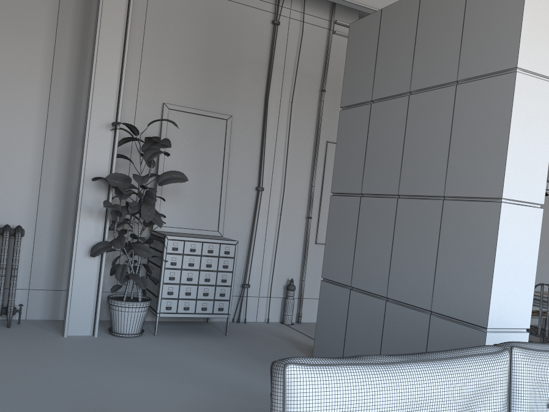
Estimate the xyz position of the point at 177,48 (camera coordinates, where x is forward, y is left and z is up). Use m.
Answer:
(6.12, 1.09, 1.76)

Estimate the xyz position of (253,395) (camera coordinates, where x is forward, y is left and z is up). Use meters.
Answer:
(4.03, 0.16, -1.41)

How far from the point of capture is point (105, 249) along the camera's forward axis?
200 inches

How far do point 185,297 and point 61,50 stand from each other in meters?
2.83

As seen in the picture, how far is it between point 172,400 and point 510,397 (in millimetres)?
2364

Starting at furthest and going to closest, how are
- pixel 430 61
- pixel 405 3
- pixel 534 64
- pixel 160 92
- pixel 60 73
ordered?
pixel 160 92
pixel 60 73
pixel 405 3
pixel 430 61
pixel 534 64

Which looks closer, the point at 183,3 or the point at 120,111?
the point at 120,111

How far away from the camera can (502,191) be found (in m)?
3.38

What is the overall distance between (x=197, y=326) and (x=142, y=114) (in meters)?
2.43

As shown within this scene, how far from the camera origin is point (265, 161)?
665cm

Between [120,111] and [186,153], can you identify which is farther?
[186,153]

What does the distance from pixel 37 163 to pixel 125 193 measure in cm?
145

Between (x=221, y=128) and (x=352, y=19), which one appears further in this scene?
(x=352, y=19)

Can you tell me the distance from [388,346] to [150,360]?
201 cm

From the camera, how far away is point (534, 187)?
3.50 m

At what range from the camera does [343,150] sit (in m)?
5.09

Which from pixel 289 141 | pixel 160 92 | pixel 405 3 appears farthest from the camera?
pixel 289 141

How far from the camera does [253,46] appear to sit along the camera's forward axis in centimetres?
652

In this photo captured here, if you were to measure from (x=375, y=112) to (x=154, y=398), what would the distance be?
2895 millimetres

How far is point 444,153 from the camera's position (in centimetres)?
388

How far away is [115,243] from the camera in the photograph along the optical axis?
4894 millimetres

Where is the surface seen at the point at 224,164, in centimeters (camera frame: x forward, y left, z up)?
(632, 58, 48)

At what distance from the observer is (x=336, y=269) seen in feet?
16.3
